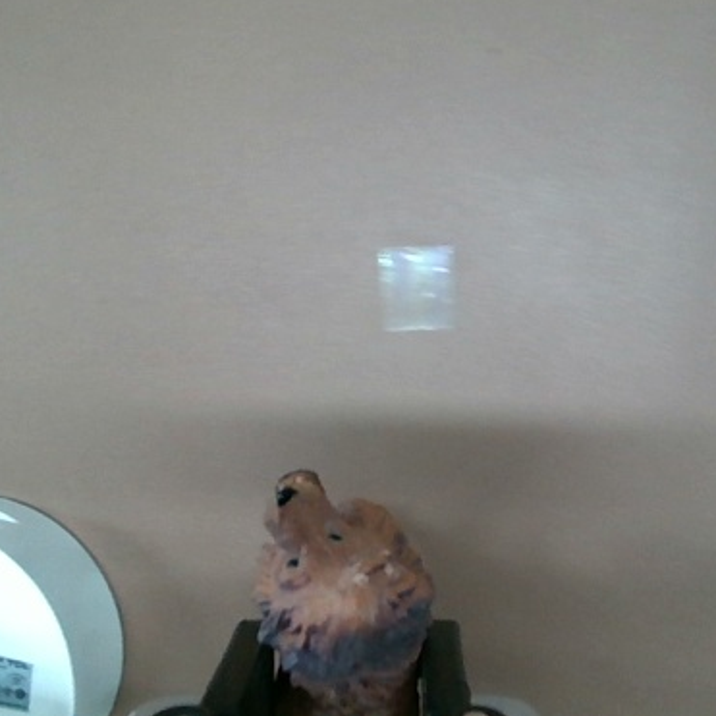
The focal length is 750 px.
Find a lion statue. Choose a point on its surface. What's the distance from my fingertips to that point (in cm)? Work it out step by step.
Where the fingertips would meet: at (345, 665), depth ≈ 16.4 cm
Lion statue: at (342, 587), depth ≈ 12.9 cm
Forward = object depth - fingertip depth = 12.9 - 16.4 = -3.5 cm
Right of the fingertips ≈ 0.2 cm
Down from the fingertips ≈ -2.7 cm
Straight-line distance = sqrt(forward^2 + right^2 + down^2) = sqrt((-3.5)^2 + 0.2^2 + (-2.7)^2) = 4.4 cm
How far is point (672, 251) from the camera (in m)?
0.261
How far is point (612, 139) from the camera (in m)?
0.260
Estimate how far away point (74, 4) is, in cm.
27.5
